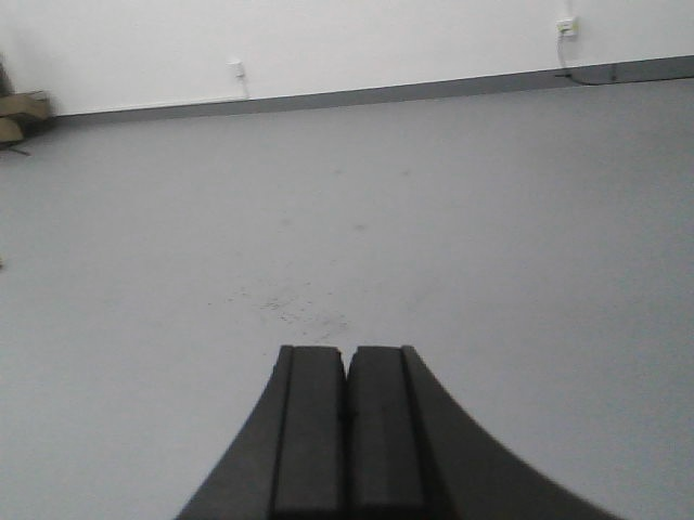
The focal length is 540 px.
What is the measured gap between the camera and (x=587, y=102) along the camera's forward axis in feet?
7.78

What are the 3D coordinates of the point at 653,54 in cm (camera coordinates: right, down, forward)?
(140.9, -87.7, 253.8)

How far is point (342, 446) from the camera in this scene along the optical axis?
106mm

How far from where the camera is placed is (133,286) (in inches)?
80.19

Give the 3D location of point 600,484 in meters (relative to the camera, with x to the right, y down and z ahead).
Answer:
(0.459, 0.447, 1.002)

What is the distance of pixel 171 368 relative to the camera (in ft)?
5.13

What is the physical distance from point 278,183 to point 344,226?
0.61 meters

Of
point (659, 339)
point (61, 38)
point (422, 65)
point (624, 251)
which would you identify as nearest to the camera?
point (659, 339)

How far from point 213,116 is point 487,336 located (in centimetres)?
293.9

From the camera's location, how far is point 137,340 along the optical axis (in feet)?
5.67

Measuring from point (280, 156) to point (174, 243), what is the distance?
77.5 cm

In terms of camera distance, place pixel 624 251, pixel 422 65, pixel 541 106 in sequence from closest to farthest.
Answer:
pixel 624 251 < pixel 541 106 < pixel 422 65

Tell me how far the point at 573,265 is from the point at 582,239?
12.9cm

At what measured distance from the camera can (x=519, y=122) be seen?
7.762 ft

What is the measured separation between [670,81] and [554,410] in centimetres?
184.7

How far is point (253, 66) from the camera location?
3445mm

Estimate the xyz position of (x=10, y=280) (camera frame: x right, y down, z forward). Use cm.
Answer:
(-148.2, 16.4, 236.2)

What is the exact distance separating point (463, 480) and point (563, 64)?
9.771 feet

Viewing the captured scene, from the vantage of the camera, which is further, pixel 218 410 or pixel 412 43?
pixel 412 43

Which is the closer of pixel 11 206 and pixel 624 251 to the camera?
pixel 624 251

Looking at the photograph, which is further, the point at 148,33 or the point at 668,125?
the point at 148,33

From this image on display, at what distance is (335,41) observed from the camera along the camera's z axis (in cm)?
312.5

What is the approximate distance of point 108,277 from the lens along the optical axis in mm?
2150
